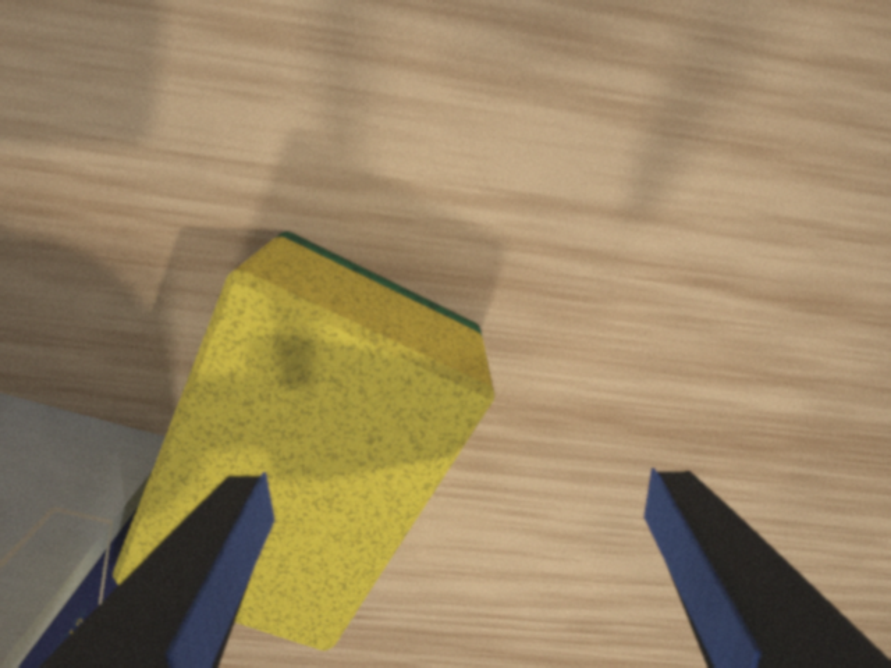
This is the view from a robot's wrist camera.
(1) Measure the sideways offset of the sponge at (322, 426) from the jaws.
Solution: Maybe 2.9 centimeters to the left.
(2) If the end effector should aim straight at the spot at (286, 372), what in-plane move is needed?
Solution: Slide 3.6 centimeters to the left and 1.2 centimeters up.
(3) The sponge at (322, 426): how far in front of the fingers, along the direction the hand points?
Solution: That'd be 2.3 centimeters.
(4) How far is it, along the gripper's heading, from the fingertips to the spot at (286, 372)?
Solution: About 2.3 centimeters along the axis.
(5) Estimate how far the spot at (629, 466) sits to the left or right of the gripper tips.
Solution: It's 5.7 centimeters to the right.
